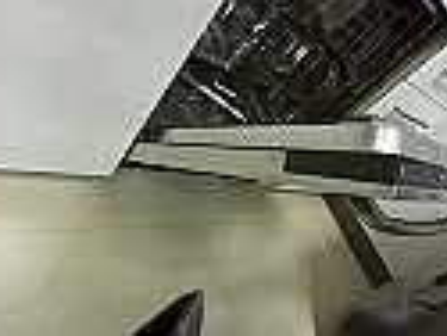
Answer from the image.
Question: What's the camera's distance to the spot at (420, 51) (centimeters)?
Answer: 106.7 cm

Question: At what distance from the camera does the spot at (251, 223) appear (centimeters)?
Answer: 131.6 cm

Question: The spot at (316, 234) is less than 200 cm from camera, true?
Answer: yes

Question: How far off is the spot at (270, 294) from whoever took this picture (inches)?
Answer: 44.8 in

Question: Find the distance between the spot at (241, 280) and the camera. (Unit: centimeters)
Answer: 110.7 cm

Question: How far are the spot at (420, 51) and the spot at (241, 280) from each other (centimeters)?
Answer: 99.9 cm

